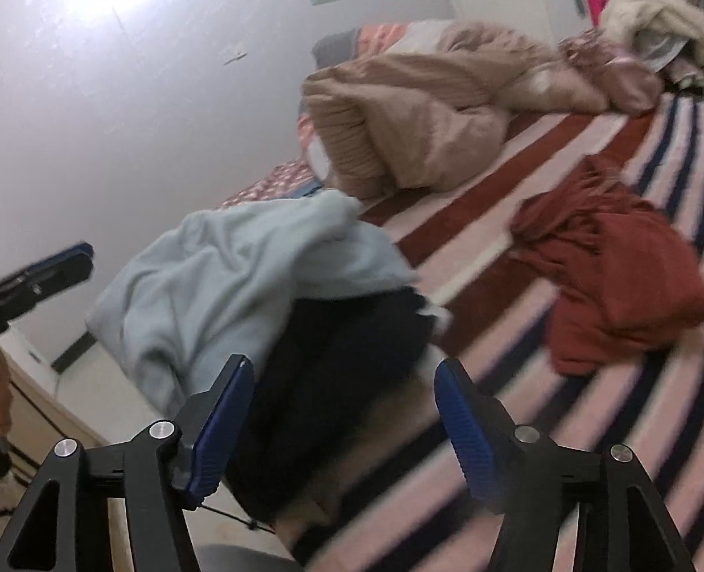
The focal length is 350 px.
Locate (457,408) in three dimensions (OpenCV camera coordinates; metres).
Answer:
(0.033, 0.038, 0.100)

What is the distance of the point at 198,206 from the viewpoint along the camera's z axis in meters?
1.998

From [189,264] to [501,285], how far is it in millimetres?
358

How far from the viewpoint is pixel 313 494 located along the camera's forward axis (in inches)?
11.07

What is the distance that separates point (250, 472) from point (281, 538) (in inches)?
5.79

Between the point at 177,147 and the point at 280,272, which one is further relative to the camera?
the point at 177,147

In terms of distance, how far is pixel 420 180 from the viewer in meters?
0.593

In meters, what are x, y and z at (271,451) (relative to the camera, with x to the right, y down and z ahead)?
(-0.055, 0.116, 0.221)

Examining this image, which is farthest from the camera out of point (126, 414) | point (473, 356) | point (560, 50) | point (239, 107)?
point (239, 107)

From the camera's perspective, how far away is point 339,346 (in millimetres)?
267

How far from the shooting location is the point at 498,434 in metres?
0.080

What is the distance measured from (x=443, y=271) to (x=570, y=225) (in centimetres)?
18.7

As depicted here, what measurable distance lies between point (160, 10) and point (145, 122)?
74.8cm

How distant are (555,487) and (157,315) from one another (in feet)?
0.778

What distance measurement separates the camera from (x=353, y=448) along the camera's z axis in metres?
0.325

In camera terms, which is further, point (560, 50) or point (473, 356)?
point (560, 50)

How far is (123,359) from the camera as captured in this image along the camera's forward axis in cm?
21.0

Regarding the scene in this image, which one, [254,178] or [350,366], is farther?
[254,178]

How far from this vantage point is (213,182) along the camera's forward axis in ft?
6.570

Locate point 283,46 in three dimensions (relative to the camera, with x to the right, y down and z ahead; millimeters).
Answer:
(-451, -1602, 1916)

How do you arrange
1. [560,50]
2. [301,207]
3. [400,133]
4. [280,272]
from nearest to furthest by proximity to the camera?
[280,272]
[301,207]
[400,133]
[560,50]

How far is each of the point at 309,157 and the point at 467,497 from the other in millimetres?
840

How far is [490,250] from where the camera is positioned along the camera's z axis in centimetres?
47.0
